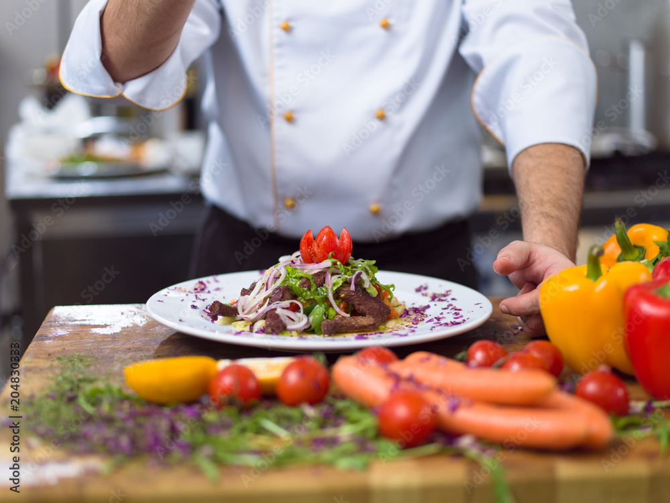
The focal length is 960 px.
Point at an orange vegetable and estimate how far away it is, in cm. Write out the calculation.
Position in the image: (485, 416)
Edge pixels: (332, 375), (610, 438)
Size in the image = √((610 − 332)² + (438 − 375)²) = 285 px
Physical size ≈ 19.1 cm
Depth = focal length × physical size / size in the image = 960 × 19.1 / 285 = 64.3 cm
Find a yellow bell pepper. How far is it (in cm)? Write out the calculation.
Position in the image: (590, 311)
Edge pixels: (579, 373), (601, 247)
Size in the image = √((601 − 579)² + (373 − 247)²) = 128 px
Physical size ≈ 10.5 cm
Depth = focal length × physical size / size in the image = 960 × 10.5 / 128 = 78.8 cm
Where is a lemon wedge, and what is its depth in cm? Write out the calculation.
Position in the image: (171, 378)
Edge pixels: (126, 381), (216, 373)
Size in the image = √((216 − 126)² + (381 − 373)²) = 90 px
Physical size ≈ 6.6 cm
Depth = focal length × physical size / size in the image = 960 × 6.6 / 90 = 70.4 cm
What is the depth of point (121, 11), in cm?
104.9
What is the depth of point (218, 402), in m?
0.69
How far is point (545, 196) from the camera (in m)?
1.03
